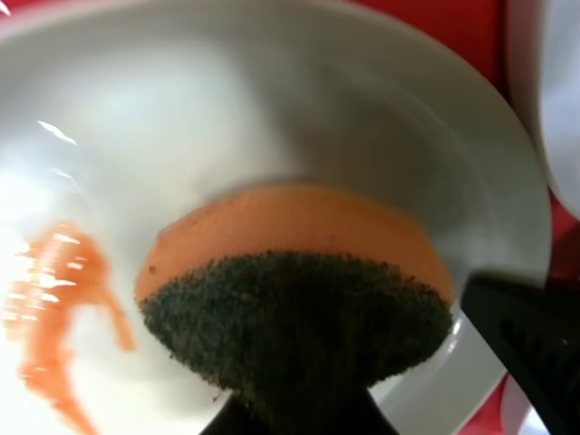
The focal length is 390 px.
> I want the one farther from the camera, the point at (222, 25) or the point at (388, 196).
I'd go with the point at (388, 196).
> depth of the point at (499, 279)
It's 5.1 inches away.
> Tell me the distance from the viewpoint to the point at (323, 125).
Roughly 3.7 inches.
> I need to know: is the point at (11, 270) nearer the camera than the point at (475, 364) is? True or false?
True
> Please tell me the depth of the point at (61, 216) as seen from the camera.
I'd estimate 3.5 inches.
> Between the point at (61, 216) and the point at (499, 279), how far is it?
About 5.1 inches.
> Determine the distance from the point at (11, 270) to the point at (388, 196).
That's roughly 3.7 inches.
